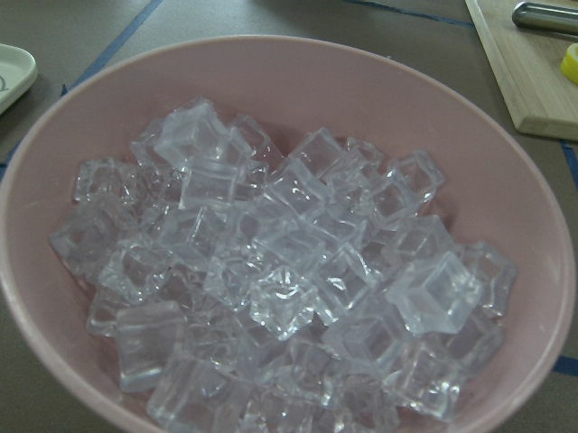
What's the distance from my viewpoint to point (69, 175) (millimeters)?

174 mm

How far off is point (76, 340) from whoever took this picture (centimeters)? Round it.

13 cm

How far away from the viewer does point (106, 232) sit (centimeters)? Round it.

17 cm

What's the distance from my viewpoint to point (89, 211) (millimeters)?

166 mm

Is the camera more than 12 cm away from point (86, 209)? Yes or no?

yes

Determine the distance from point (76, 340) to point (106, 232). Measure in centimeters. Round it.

5 cm

